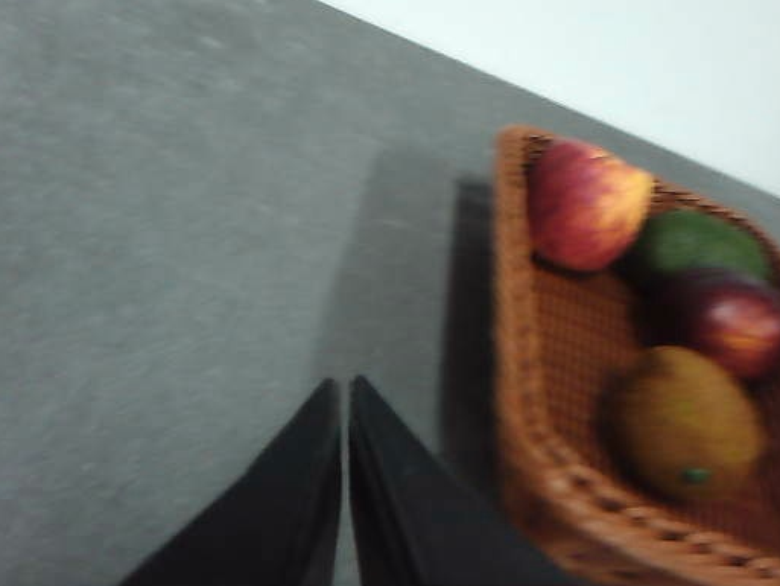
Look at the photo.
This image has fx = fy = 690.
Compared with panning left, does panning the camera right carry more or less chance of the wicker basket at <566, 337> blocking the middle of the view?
more
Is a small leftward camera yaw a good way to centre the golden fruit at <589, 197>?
no
